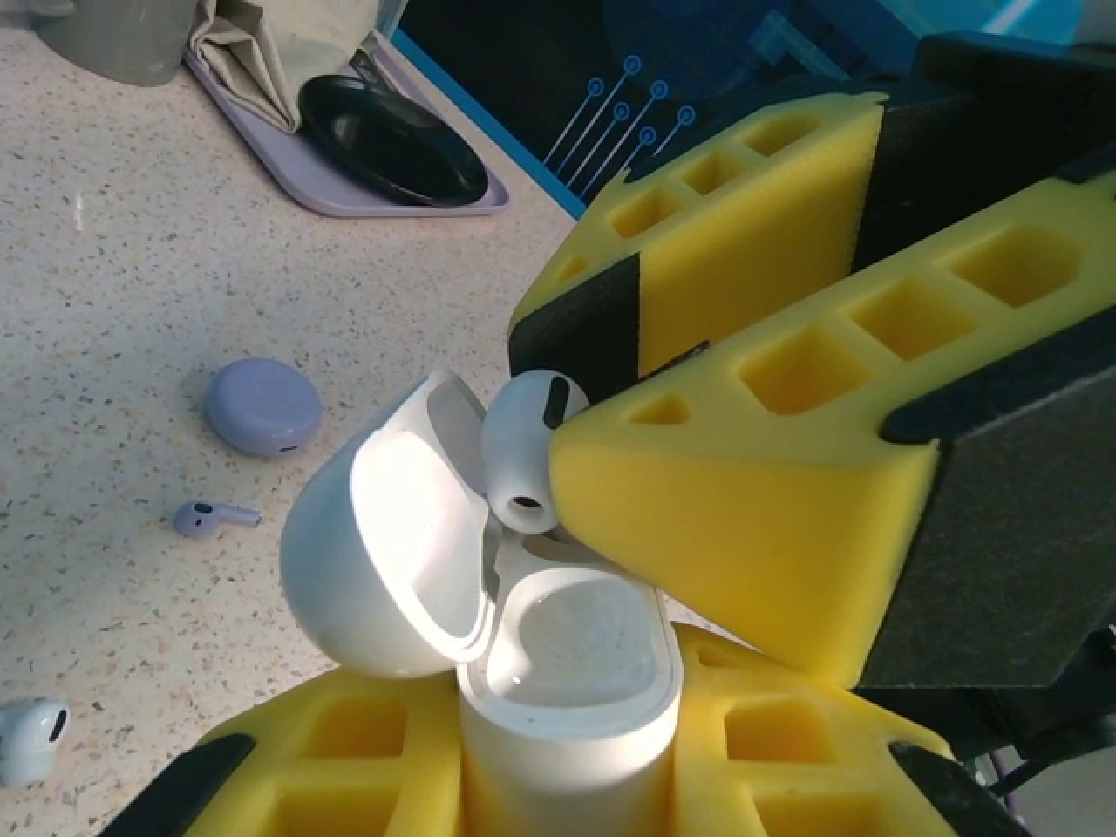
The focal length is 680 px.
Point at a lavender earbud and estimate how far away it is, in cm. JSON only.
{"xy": [199, 518], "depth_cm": 25.6}
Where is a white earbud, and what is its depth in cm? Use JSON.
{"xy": [532, 405], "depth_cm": 8.6}
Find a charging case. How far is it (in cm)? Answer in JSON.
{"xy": [408, 583], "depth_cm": 5.9}
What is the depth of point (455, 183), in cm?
52.6
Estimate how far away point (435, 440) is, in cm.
8.2
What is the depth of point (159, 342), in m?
0.311
